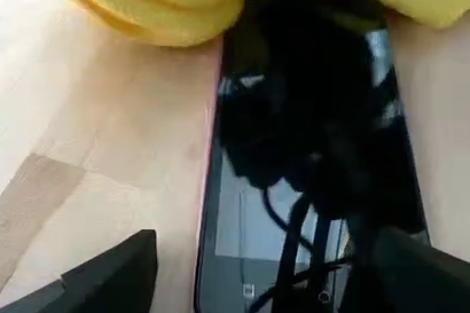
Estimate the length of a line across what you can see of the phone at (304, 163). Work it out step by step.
True span: about 6.9 cm
Edges: (209, 154), (416, 174)
Span in the image = sqrt((416 - 209)^2 + (174 - 154)^2) = 208 px
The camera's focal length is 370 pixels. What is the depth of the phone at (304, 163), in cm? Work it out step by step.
Distance from the camera = focal length * true span / span in the image = 370 * 6.9 / 208 = 12.3 cm
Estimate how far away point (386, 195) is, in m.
0.120
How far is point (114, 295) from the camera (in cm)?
7.6
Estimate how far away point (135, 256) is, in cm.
8.8
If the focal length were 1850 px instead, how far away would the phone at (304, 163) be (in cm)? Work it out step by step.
Distance from the camera = focal length * true span / span in the image = 1850 * 6.9 / 208 = 61.4 cm
